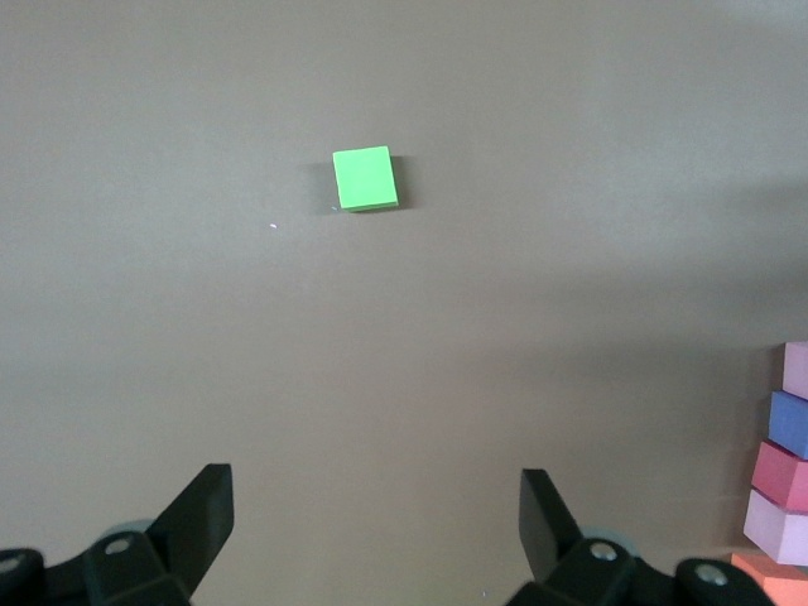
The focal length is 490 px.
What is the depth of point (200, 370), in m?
0.61
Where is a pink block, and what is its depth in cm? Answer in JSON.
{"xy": [778, 530], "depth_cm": 58.1}
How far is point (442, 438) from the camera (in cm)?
62.1
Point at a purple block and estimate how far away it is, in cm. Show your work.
Position in the image: (789, 409)
Edges: (788, 393), (788, 450)
Size in the image = 450 - 393 = 57 px
Physical size: about 6.8 cm
Depth = focal length * physical size / size in the image = 490 * 6.8 / 57 = 58.5 cm
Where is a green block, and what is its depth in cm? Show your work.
Position in the image: (366, 183)
Edges: (361, 149), (369, 208)
Size in the image = sqrt((369 - 361)^2 + (208 - 149)^2) = 60 px
Physical size: about 6.2 cm
Depth = focal length * physical size / size in the image = 490 * 6.2 / 60 = 50.6 cm
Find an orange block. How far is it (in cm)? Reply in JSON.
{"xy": [784, 583], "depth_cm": 59.4}
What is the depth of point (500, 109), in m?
0.56
